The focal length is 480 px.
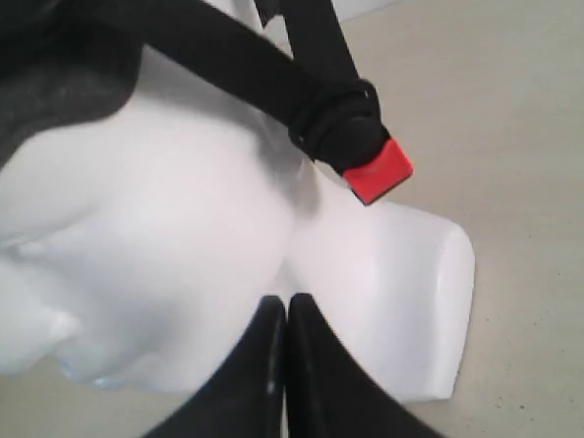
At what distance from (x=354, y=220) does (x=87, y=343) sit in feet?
0.552

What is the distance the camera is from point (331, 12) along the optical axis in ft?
0.560

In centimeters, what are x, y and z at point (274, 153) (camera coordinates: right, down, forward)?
(-0.7, -2.6, 19.4)

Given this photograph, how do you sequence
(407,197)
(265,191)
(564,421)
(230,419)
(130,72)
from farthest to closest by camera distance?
(407,197)
(564,421)
(265,191)
(130,72)
(230,419)

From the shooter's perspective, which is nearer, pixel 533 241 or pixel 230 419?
pixel 230 419

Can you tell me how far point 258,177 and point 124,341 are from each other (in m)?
0.079

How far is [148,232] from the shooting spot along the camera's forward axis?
6.34 inches

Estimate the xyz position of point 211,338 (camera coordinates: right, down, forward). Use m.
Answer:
(-0.033, 0.049, 0.201)

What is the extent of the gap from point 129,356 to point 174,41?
0.120 m

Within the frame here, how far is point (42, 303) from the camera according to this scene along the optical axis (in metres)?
0.162

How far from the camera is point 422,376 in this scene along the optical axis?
0.980 ft

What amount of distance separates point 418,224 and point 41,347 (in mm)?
230

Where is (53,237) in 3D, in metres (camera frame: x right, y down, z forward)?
(-0.073, 0.005, 0.149)

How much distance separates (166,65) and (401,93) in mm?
388

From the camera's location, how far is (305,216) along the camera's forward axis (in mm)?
246

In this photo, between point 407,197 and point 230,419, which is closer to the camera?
point 230,419

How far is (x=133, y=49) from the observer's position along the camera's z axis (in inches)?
5.43

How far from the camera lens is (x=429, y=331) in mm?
300

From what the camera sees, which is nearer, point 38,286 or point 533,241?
point 38,286

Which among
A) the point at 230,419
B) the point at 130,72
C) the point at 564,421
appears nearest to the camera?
the point at 230,419

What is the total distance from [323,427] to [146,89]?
0.390 feet

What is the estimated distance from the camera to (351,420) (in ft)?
0.226

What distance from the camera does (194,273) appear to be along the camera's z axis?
0.585ft
